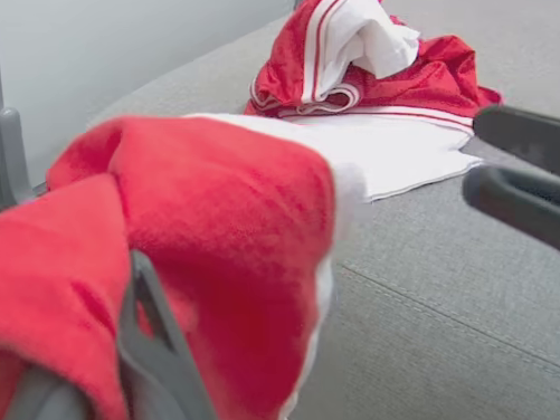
Along the viewing direction, how far away is the spot at (180,102)? In inches, please. About 21.9 inches
Along the viewing direction, how far away is the spot at (449,173)? In inches, please. About 19.1 inches
Using depth, how far is the spot at (468,266) from the spot at (6,126)? In inches, please. About 24.4 inches
Less than 49 inches from the camera: is that where the spot at (411,98) is? Answer yes or no. Yes
Which is closest to the camera between the spot at (6,126) and the spot at (468,266)? The spot at (468,266)
